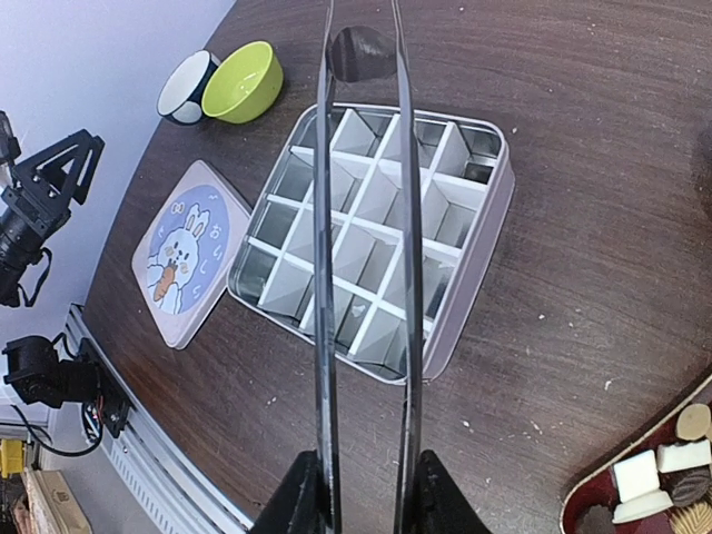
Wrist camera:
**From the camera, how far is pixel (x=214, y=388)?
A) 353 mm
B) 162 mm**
A) 353 mm

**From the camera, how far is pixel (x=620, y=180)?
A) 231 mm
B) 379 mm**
A) 231 mm

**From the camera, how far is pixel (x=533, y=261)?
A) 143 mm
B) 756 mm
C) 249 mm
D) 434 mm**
C) 249 mm

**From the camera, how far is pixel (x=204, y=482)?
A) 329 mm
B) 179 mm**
A) 329 mm

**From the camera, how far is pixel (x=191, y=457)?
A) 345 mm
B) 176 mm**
A) 345 mm

